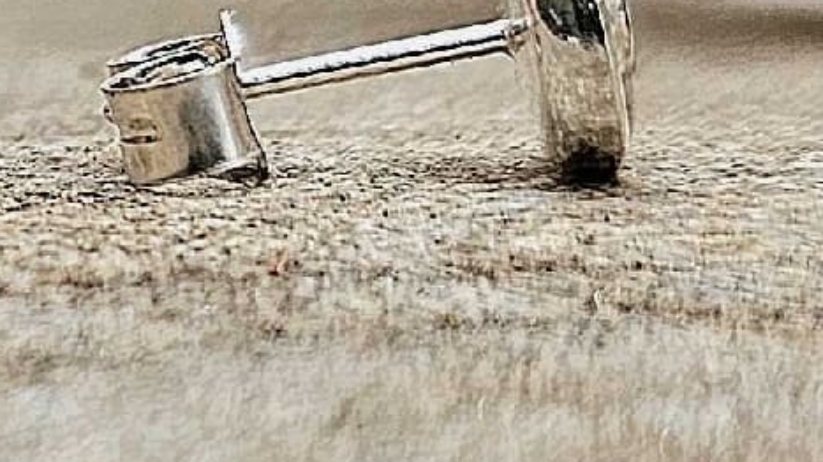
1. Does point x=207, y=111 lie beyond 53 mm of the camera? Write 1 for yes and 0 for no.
1
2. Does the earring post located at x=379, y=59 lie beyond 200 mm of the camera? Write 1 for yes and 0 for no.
0
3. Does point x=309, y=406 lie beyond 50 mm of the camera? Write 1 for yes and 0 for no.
1
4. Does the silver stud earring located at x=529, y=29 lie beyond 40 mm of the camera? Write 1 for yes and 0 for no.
1
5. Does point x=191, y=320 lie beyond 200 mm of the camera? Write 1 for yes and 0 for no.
0
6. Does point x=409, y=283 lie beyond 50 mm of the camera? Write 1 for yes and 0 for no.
1
